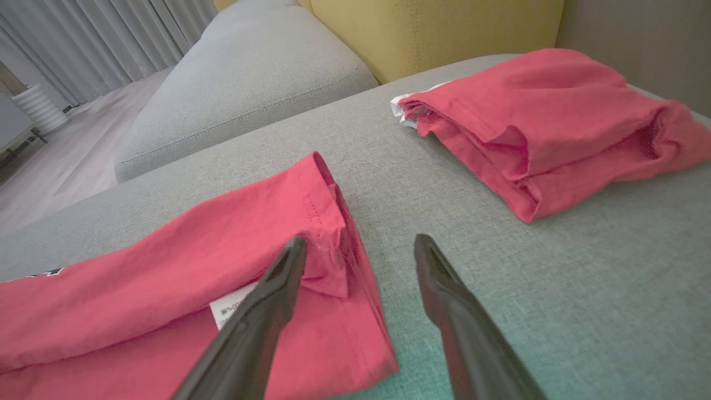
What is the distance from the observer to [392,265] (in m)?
0.154

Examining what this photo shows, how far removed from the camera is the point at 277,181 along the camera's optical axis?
18.0 centimetres

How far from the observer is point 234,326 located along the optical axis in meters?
0.069

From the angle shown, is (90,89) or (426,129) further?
(90,89)

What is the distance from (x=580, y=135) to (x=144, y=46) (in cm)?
387.9

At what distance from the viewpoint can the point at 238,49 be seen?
0.720 meters

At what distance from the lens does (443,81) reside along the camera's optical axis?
31.2cm

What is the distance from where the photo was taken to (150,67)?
9.328ft

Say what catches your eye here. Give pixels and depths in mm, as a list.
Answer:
- hem (324,201): 153 mm

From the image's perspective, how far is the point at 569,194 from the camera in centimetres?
14.4

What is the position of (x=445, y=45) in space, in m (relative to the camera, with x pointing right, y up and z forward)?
(0.145, 0.285, 0.436)

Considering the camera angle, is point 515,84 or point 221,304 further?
point 515,84

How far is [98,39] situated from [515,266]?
13.253 ft

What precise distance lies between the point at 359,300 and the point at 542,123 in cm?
13.2

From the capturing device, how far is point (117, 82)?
2.836 m

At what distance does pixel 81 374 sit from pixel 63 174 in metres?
2.099

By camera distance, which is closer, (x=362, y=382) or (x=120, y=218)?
(x=362, y=382)

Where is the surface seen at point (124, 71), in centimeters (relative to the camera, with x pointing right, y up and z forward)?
(-246.0, 159.6, 279.6)
